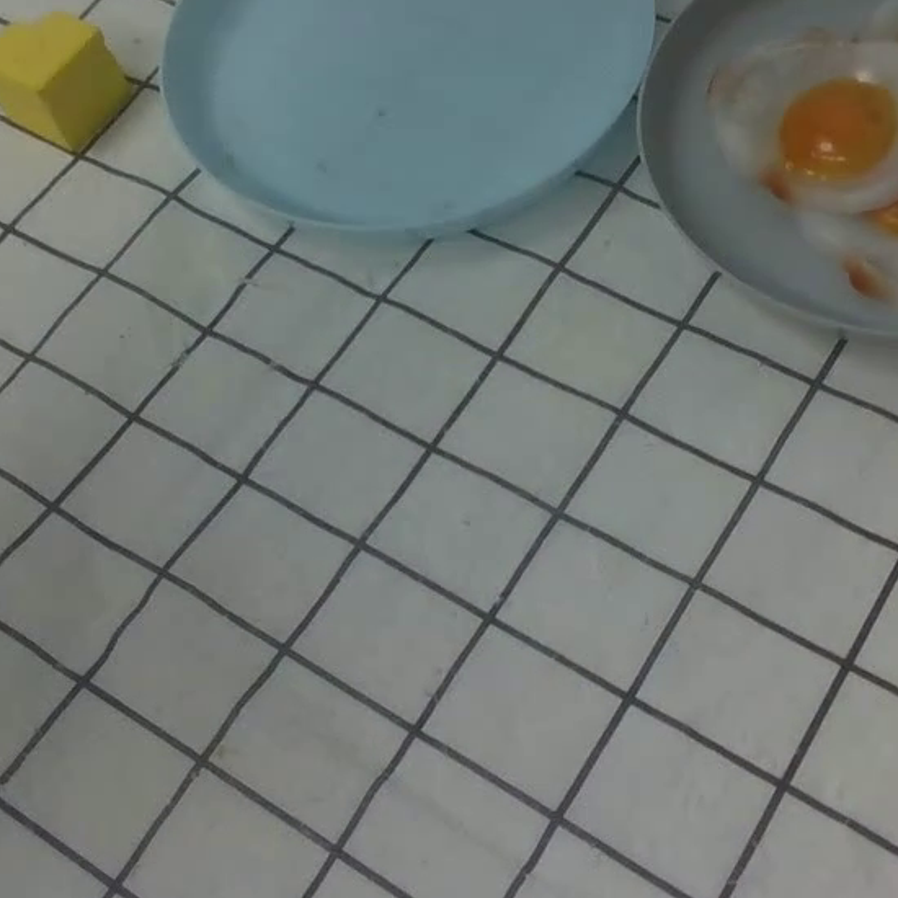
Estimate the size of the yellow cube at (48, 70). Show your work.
Real size ~ 5.0 cm
Edge pixels: (5, 26), (103, 125)
Size in pixels = sqrt((103 - 5)**2 + (125 - 26)**2) = 139 px
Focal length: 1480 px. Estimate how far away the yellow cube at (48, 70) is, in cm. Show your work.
Depth = focal length * real size / size in pixels = 1480 * 5.0 / 139 = 53.2 cm
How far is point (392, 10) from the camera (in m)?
0.581
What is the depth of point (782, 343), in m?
0.479
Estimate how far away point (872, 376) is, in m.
0.469
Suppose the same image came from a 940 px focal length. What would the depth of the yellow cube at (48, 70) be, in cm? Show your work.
Depth = focal length * real size / size in pixels = 940 * 5.0 / 139 = 33.8 cm
